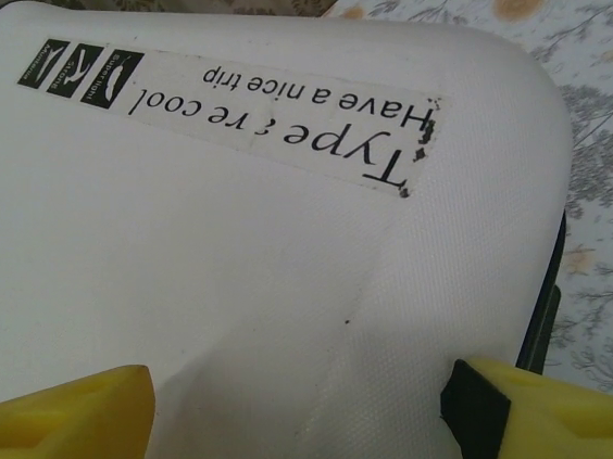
closer to camera (the luggage at (216, 260) vs the spot at pixel (567, 88))	The luggage at (216, 260).
Distance (the luggage at (216, 260), the spot at pixel (567, 88))	0.32 meters.
distance from camera to the spot at pixel (126, 173)	0.15 meters.
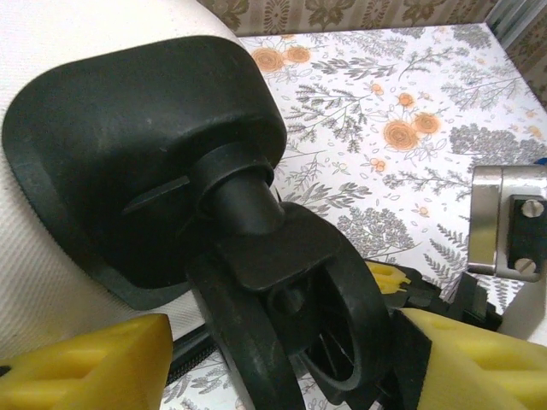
closer to camera (the spot at pixel (286, 170) vs the spot at pixel (128, 84))	The spot at pixel (128, 84).
Distance (the spot at pixel (246, 183), the caster wheel at (342, 328))	0.05 meters.
distance from camera to the caster wheel at (342, 328)	0.09 meters.
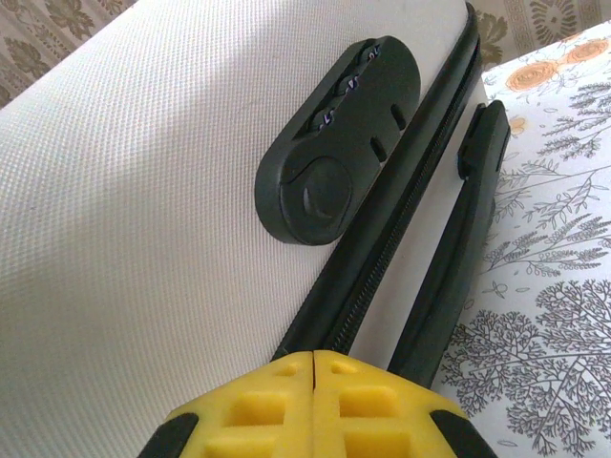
closer to camera (the black side handle at (458, 248) vs the spot at pixel (399, 259))	The spot at pixel (399, 259).
Distance (the black side handle at (458, 248), the combination lock at (334, 143))	0.09 meters.
distance from camera to the spot at pixel (587, 209)	0.21 meters.
